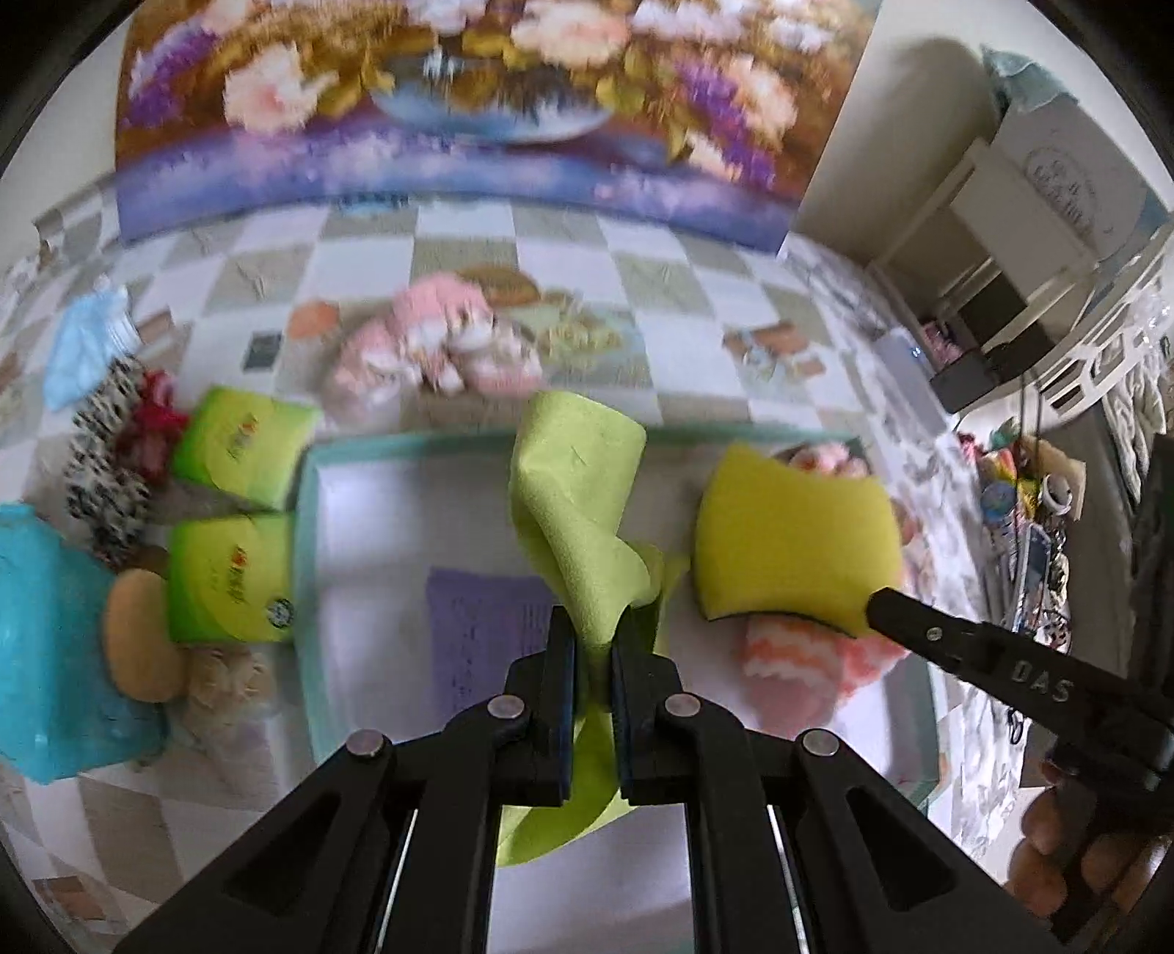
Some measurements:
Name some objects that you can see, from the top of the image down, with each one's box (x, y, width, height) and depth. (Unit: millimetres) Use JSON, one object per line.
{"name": "brown oval object", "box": [456, 264, 86, 45], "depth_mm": 239}
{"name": "brown oval object", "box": [286, 300, 54, 41], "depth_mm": 196}
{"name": "green tissue pack", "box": [172, 387, 148, 123], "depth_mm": 141}
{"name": "white tray", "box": [295, 425, 643, 529], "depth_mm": 168}
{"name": "pink striped cloth", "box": [742, 443, 191, 295], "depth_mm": 169}
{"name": "yellow sponge", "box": [694, 445, 209, 190], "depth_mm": 168}
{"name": "green tissue pack", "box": [167, 514, 127, 130], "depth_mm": 124}
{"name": "purple paper", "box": [426, 569, 129, 151], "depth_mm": 164}

